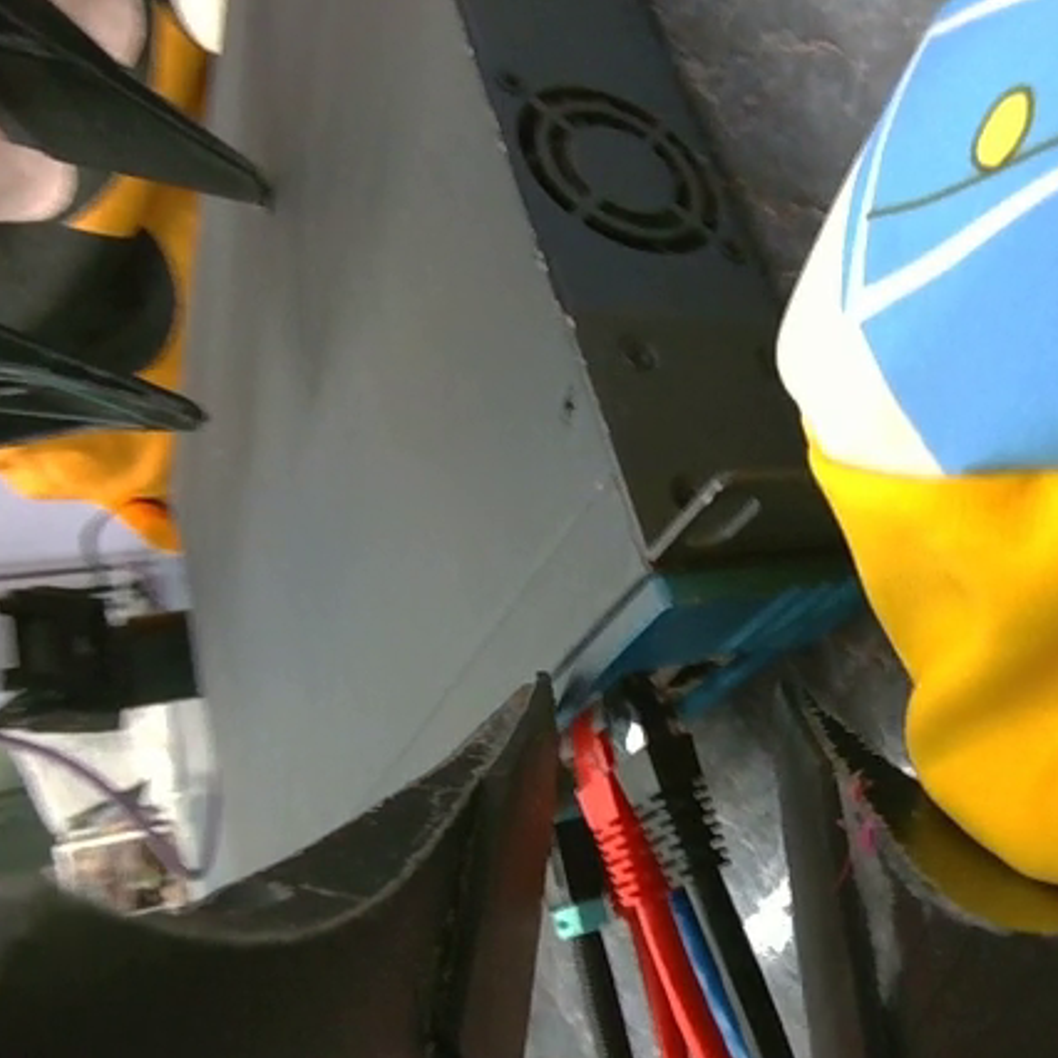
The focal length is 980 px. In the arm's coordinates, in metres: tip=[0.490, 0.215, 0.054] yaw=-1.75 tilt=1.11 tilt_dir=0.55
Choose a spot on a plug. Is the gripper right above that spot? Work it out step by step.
Plug: pixel (604, 805)
Where the gripper would land: (848, 667)
Offset right in the picture: about -0.017 m
Offset up in the picture: about -0.021 m
Picture right, in the arm's axes = (cos(yaw), sin(yaw)) = (cos(-1.75), sin(-1.75)) = (-0.178, -0.984)
Picture up, in the arm's axes = (-sin(yaw), cos(yaw)) = (0.984, -0.178)
Move = offset right * picture right + offset up * picture up = -0.017 * (-0.178, -0.984) + (-0.021) * (0.984, -0.178) = (-0.018, 0.020) m
New position = tip + move = (0.490, 0.215) + (-0.018, 0.020) = (0.472, 0.235) m
Distance to move = sqrt((-0.018)^2 + 0.020^2) = 0.027 m
Lined up (within 0.02 m)? 0.027 >= 0.02, so no
